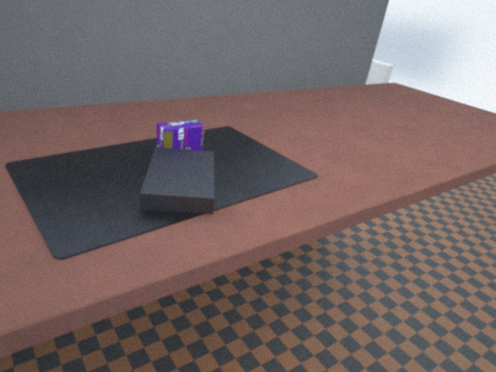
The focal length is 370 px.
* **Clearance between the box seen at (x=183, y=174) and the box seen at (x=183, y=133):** 5 millimeters
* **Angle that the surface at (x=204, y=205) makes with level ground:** 90 degrees
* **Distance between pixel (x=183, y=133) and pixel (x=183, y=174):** 105 millimeters
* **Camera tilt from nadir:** 62 degrees
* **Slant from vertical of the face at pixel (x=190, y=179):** 90 degrees
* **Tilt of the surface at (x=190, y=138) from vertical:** 0 degrees
